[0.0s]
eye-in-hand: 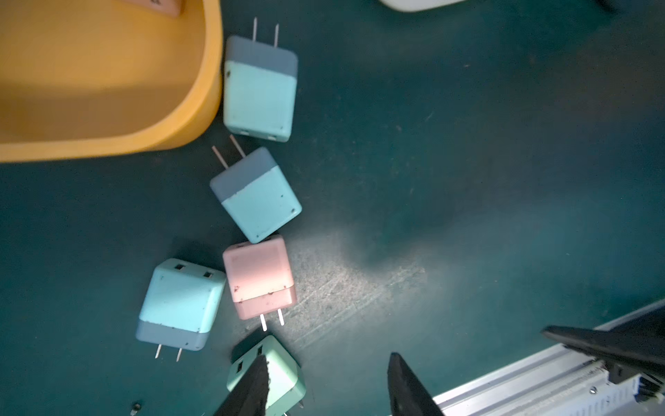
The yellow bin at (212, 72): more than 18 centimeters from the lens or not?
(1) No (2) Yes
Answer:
1
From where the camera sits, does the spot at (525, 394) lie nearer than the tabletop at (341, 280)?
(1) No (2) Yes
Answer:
1
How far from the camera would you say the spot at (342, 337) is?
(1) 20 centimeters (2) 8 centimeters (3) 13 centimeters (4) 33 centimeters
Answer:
1
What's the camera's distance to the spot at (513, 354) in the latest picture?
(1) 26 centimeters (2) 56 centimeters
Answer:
1
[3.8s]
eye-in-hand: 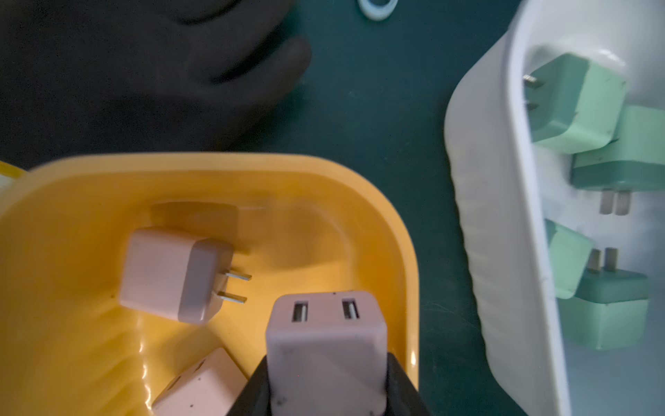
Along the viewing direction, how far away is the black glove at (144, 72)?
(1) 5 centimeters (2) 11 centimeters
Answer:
2
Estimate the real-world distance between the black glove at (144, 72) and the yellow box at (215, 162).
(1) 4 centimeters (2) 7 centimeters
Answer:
2
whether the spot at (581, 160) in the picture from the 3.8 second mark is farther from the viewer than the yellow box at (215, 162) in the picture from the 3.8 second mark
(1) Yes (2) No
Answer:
1
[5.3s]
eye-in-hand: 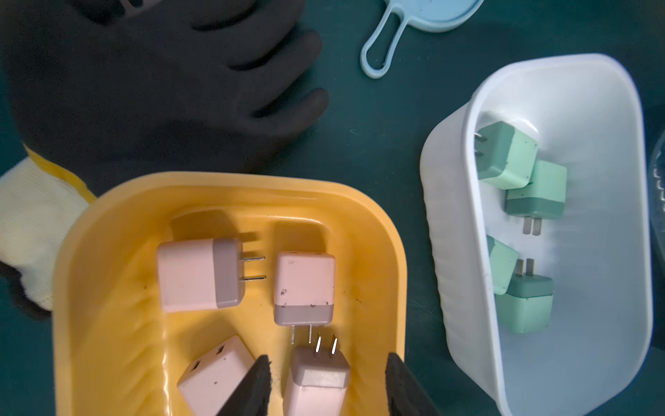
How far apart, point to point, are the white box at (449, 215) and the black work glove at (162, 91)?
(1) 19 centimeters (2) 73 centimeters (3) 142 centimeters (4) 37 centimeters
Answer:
1
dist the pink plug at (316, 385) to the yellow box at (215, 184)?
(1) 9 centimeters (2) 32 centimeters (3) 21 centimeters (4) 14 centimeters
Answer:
4
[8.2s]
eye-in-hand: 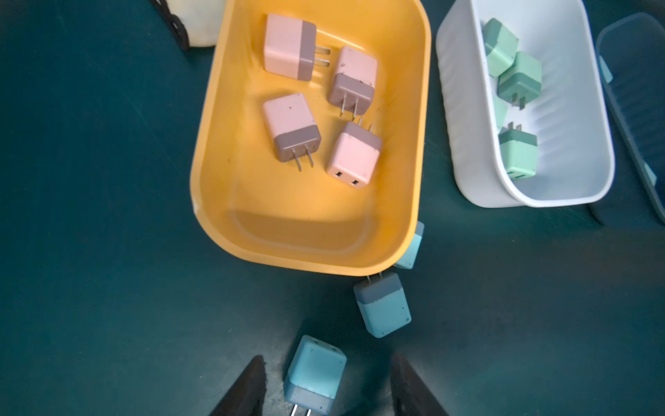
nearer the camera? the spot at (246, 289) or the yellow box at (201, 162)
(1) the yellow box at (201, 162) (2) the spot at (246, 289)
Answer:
1
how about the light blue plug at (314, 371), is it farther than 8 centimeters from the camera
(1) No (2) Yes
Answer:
2
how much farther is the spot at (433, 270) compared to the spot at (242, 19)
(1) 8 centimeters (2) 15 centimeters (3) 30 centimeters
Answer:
1
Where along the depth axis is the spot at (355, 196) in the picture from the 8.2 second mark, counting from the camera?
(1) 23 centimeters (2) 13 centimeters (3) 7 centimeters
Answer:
1
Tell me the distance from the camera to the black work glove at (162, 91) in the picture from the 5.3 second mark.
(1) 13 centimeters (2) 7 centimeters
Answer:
1
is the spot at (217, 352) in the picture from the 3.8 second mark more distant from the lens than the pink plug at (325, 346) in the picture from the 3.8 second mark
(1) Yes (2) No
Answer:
1
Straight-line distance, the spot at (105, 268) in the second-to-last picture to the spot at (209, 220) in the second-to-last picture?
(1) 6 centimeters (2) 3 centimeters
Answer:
1
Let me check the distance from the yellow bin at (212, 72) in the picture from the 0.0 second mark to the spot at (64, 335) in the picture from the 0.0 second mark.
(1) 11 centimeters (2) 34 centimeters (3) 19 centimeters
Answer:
3
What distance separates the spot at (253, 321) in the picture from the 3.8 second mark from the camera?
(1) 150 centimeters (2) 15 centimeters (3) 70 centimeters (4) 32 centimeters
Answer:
2
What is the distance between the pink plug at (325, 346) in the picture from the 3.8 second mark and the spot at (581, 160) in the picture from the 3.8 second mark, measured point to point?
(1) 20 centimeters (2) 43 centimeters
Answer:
1
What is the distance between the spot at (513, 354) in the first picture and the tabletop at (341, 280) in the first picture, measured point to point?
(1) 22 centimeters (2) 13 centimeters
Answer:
1
